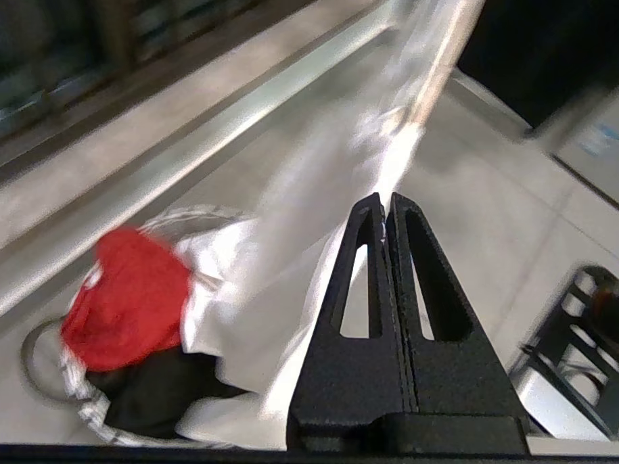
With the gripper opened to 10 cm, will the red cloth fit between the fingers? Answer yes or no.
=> no
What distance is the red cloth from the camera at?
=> ~61.3 cm
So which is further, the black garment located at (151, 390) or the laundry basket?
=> the laundry basket
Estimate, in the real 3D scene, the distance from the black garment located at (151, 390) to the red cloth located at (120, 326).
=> ~10.0 cm
